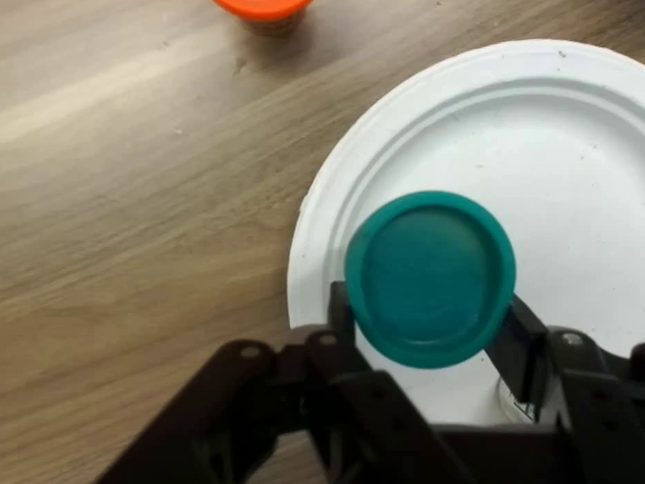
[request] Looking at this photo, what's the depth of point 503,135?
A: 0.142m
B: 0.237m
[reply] B: 0.237m
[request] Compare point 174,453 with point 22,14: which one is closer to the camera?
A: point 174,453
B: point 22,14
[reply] A: point 174,453
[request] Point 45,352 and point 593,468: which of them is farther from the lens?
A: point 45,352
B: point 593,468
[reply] A: point 45,352
